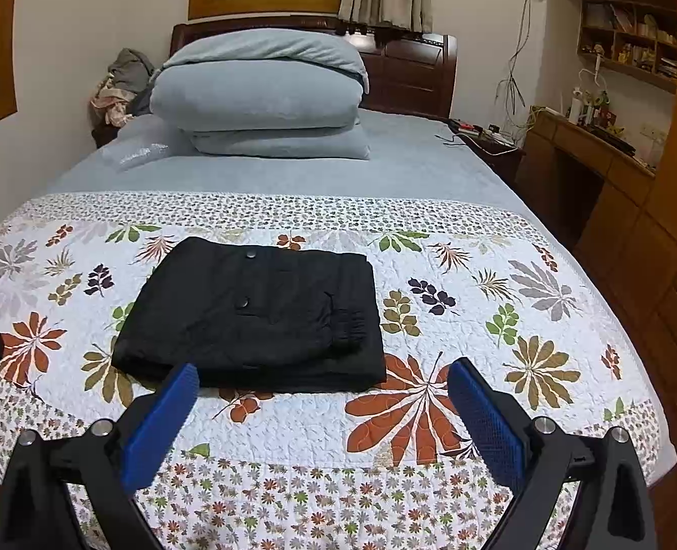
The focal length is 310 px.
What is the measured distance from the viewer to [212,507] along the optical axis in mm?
223

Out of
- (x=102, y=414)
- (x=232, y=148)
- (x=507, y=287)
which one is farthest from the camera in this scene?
(x=232, y=148)

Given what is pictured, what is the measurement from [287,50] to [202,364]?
0.98 metres

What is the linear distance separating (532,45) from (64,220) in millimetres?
2748

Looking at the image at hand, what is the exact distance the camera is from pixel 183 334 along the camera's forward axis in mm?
317

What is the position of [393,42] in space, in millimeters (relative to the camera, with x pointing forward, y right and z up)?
(1503, 364, 1436)

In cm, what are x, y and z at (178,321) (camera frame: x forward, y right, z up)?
(32.9, -18.8, -5.5)

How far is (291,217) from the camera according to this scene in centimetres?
68.2

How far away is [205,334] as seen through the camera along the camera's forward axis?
1.057 ft

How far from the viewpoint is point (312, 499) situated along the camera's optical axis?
9.67 inches

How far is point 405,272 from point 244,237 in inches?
12.94

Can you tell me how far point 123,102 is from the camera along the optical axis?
133.4 cm

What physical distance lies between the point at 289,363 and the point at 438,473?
7.97 inches

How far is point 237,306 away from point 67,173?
1119 mm

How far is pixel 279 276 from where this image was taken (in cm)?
39.8

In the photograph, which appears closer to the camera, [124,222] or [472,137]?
[124,222]

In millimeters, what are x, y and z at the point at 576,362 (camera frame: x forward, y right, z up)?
(371, 381, -139)

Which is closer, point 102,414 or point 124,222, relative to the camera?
point 102,414

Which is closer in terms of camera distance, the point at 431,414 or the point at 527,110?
the point at 431,414

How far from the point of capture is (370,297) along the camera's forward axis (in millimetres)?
384

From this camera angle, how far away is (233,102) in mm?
811

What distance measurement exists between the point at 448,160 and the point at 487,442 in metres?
1.20

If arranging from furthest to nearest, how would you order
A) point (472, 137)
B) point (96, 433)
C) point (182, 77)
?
point (472, 137) > point (182, 77) > point (96, 433)
